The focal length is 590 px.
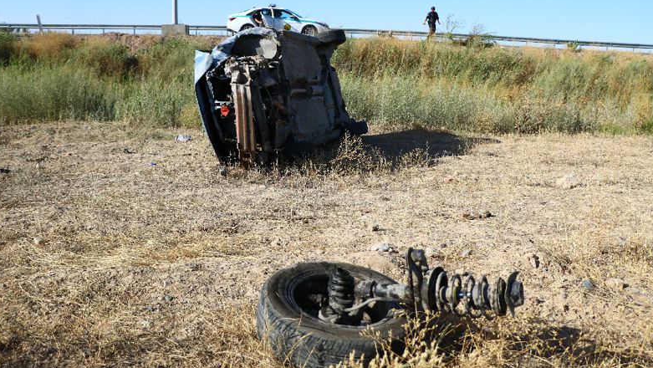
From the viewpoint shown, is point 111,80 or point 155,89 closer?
point 155,89

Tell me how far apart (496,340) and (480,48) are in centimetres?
1673

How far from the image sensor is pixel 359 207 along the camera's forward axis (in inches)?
244

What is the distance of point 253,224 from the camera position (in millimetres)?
5537

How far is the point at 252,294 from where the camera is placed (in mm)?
3936

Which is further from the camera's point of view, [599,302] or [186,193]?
[186,193]

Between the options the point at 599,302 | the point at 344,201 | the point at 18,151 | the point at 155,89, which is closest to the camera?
the point at 599,302

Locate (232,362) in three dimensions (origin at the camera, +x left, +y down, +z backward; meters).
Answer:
(0.50, 0.95, -3.16)

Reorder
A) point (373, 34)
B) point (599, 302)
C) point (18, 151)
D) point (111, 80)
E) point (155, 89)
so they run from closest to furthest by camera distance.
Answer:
point (599, 302)
point (18, 151)
point (155, 89)
point (111, 80)
point (373, 34)

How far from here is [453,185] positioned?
730cm

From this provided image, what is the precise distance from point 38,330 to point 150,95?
9.51 metres

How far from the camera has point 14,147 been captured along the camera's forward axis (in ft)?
30.6

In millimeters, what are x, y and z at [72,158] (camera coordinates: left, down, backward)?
(3666, -368, -8547)

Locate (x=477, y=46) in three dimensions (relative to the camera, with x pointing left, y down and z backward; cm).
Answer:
(-475, -431, -1862)

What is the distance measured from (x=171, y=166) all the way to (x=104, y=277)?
4.06m

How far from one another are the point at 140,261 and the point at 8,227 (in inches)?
64.7

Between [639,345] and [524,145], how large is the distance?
7607 mm

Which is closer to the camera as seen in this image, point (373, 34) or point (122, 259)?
point (122, 259)

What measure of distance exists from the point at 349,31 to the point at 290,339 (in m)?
23.1

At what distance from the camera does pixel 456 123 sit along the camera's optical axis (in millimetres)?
12389

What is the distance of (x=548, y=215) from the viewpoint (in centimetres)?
588

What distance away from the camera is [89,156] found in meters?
8.67

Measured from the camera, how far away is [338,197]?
665 cm
